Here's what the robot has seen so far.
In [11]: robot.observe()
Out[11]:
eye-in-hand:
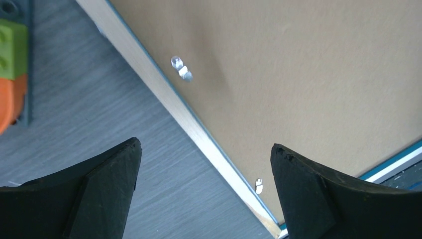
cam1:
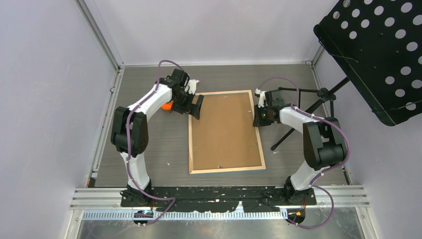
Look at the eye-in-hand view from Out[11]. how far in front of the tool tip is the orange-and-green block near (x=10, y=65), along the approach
2.3 centimeters forward.
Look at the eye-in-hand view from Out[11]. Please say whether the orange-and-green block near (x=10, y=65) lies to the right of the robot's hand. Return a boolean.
false
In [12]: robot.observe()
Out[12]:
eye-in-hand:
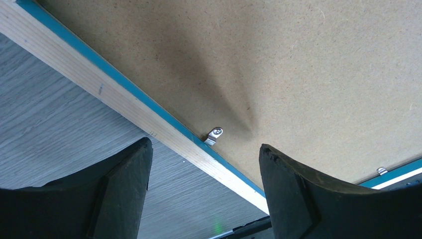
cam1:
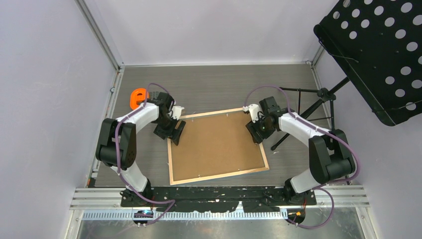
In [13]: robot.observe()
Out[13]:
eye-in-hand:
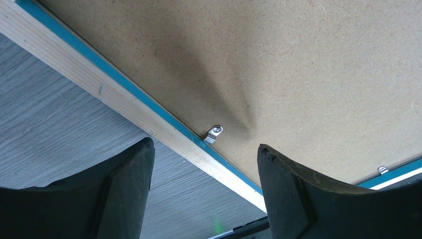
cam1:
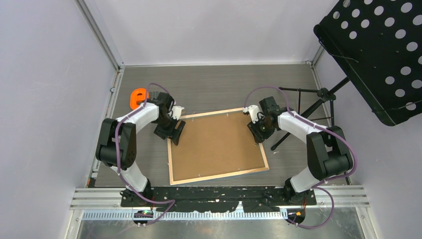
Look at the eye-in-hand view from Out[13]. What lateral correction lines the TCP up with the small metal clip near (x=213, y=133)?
0.5 centimeters to the right, approximately.
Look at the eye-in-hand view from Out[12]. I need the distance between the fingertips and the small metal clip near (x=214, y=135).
1.5 centimeters away.
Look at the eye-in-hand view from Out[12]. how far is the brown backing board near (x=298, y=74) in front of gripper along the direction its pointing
Still 2.7 centimeters.
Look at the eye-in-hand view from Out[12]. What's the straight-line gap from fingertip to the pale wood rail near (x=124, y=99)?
About 6.2 centimeters from the pale wood rail near (x=124, y=99).
